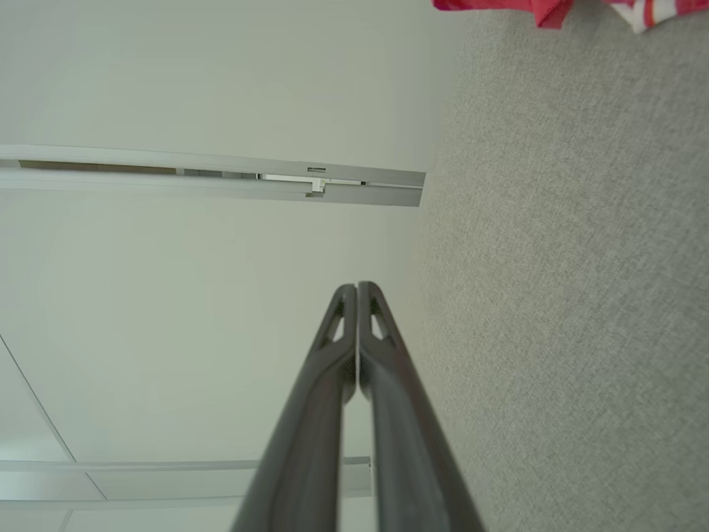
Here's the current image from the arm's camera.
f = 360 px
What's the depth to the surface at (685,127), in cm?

12.8

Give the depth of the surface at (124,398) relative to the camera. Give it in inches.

39.7

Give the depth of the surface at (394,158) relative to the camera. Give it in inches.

28.1

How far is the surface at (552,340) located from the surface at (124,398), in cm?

116.4

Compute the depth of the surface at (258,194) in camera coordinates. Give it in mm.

724

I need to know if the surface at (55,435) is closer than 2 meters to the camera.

yes

